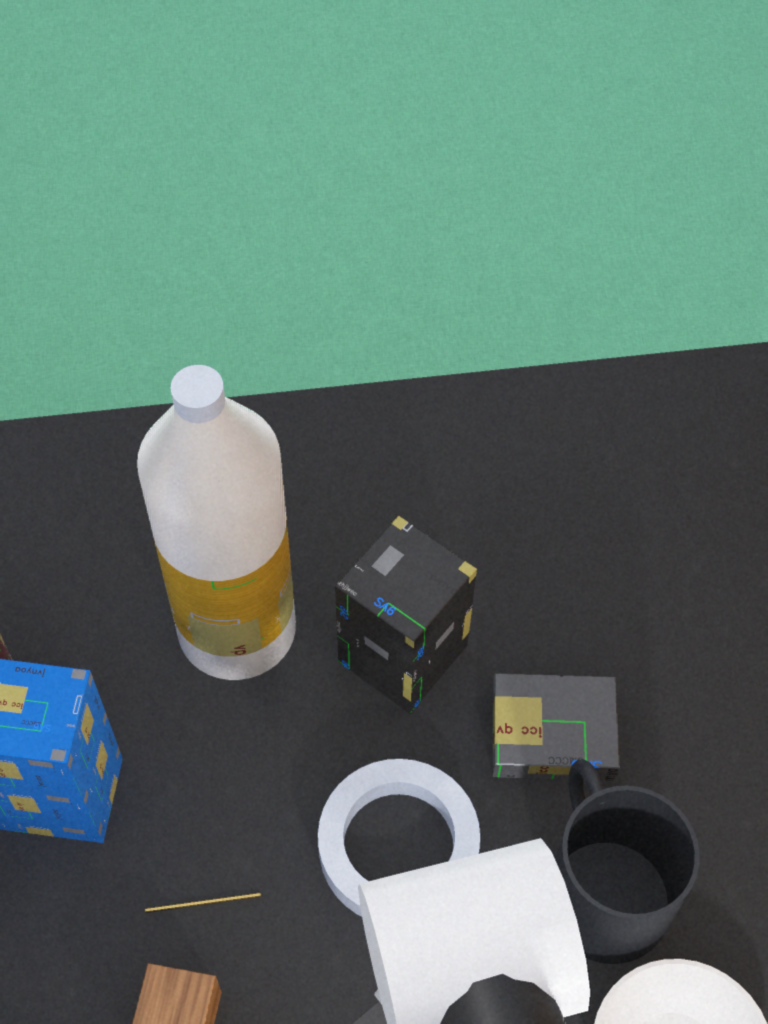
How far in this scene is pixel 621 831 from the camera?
1.064 m

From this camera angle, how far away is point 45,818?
105.6cm

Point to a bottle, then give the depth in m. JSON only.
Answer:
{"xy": [220, 528], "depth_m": 0.959}

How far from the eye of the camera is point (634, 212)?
2249 millimetres

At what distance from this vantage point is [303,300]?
2.165 m

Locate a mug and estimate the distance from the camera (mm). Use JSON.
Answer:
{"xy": [624, 865], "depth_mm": 1078}

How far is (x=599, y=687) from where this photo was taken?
112.1cm

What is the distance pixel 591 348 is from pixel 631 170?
0.328 m

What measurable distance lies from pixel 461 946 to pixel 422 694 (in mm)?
450

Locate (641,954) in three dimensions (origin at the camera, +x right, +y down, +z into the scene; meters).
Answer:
(0.170, 0.293, 1.043)

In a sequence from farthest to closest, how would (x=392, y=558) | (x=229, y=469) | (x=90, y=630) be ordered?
(x=90, y=630)
(x=392, y=558)
(x=229, y=469)

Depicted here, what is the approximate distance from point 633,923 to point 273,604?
1.041ft

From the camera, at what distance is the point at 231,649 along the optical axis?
1.105 metres

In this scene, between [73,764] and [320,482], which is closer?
[73,764]

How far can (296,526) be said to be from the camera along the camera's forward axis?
1.215m

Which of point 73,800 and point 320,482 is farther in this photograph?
point 320,482

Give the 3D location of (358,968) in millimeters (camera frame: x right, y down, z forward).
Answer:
(-17, 303, 1046)

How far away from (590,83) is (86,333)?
33.67 inches

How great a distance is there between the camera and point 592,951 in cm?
103.2
